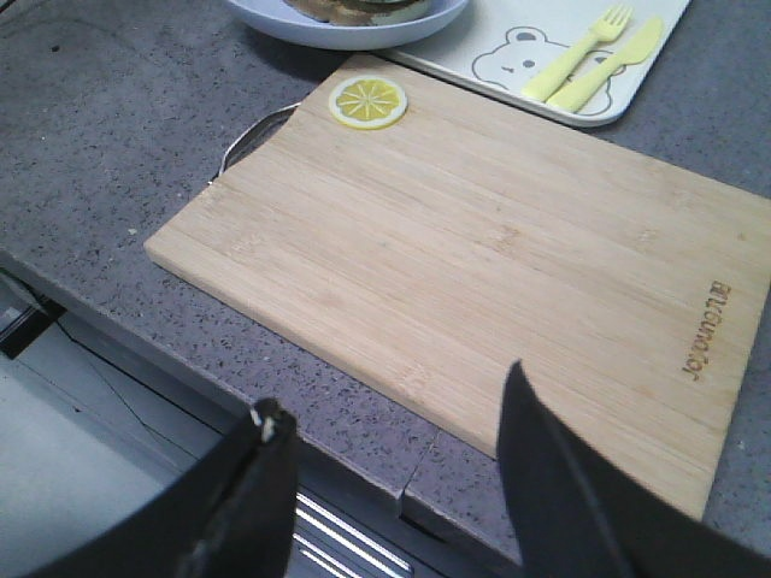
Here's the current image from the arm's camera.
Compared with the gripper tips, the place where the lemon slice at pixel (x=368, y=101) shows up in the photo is higher.
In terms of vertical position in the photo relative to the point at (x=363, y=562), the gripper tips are further up.
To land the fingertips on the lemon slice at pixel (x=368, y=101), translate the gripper 2 cm left, 4 cm up and 35 cm forward.
